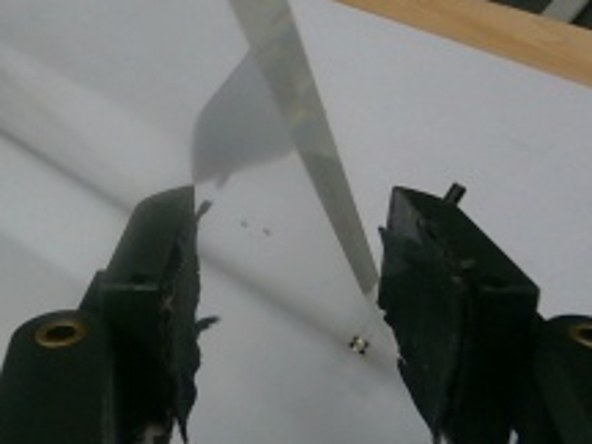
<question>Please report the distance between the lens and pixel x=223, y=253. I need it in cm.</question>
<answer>Approximately 25.0 cm</answer>
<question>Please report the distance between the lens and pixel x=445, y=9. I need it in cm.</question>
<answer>Approximately 40.8 cm</answer>
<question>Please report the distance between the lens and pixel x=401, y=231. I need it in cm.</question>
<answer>Approximately 10.2 cm</answer>
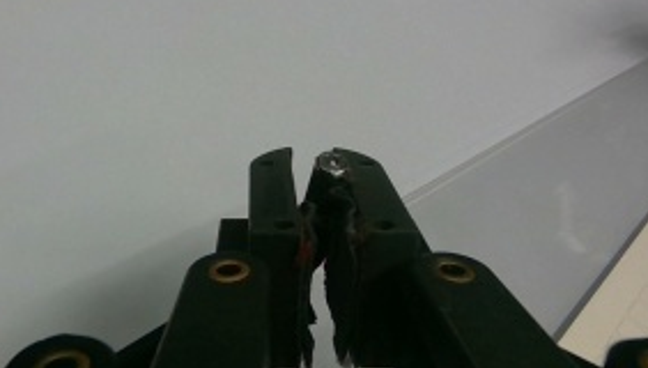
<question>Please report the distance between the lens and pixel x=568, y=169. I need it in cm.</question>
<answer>Approximately 22.2 cm</answer>
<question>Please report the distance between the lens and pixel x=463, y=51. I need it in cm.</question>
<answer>Approximately 26.6 cm</answer>
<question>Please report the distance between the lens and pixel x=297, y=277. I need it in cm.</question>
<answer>Approximately 8.0 cm</answer>
